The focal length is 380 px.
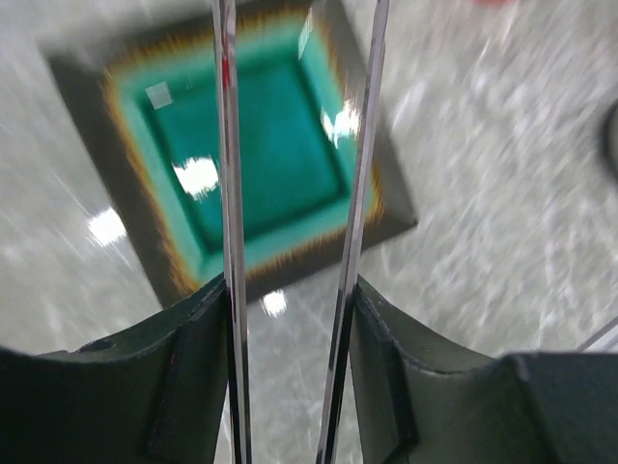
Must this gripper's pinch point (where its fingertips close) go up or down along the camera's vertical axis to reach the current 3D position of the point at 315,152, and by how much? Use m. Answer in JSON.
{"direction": "up", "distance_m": 0.082}

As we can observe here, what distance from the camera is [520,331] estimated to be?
0.369m

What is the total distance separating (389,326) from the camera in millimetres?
92

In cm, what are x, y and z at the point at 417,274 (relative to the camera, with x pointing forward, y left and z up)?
(33.7, -9.8, -3.5)

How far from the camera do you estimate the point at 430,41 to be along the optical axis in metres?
0.322

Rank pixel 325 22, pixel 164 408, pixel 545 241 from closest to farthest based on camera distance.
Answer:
pixel 164 408
pixel 325 22
pixel 545 241

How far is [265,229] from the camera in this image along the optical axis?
0.952ft

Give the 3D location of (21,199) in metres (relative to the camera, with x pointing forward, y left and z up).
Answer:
(0.260, 0.199, 0.024)

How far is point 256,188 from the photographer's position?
287 millimetres

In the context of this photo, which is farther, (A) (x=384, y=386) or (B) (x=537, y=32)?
(B) (x=537, y=32)

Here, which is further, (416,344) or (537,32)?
(537,32)

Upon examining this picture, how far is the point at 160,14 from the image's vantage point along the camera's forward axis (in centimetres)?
27.0

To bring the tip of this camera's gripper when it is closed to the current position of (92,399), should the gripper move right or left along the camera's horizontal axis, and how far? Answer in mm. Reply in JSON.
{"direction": "left", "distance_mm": 24}

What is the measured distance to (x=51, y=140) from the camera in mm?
261

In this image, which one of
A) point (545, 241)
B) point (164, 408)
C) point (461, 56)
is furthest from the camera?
point (545, 241)

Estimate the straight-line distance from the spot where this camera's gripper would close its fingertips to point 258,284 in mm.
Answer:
139

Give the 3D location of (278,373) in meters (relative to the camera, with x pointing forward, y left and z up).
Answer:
(0.314, 0.024, -0.116)

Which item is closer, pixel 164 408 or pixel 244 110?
pixel 164 408

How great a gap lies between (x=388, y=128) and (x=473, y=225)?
0.395 ft

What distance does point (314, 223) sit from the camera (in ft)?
0.974

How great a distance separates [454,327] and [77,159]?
0.341 m

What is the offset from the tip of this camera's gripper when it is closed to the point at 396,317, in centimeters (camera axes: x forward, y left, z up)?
(-5.2, -2.9, -0.4)

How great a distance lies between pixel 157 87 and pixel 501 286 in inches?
13.46

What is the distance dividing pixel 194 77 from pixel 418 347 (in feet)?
0.840

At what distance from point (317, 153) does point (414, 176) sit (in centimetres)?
9.3

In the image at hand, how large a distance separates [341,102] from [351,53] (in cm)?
3.7

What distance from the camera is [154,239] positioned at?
26.3 cm
